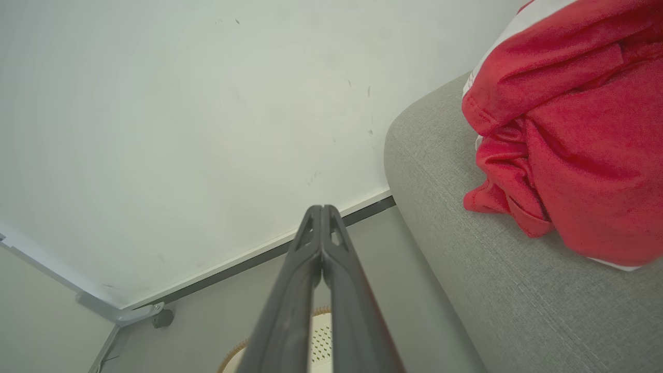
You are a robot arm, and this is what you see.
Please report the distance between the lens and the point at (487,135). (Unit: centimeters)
Around 20.7 cm.

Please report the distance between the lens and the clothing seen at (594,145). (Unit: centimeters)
Around 14.8 cm.

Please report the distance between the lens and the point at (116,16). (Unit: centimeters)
Around 43.6 cm.

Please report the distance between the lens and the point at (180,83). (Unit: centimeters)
Around 51.5 cm.

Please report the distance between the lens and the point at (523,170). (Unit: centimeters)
Around 18.3 cm.

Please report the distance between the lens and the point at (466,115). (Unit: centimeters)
Around 21.5 cm.

